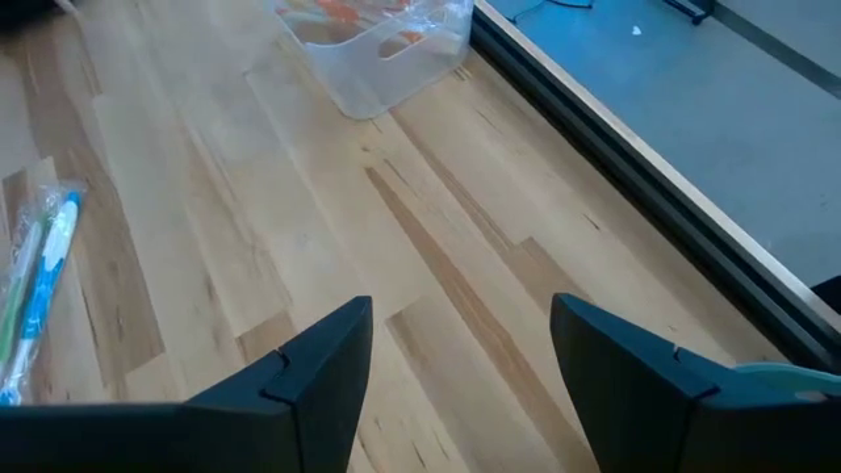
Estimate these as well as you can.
fingers to the toothbrush at x=57, y=245 how far
Use cm. 35.7 centimetres
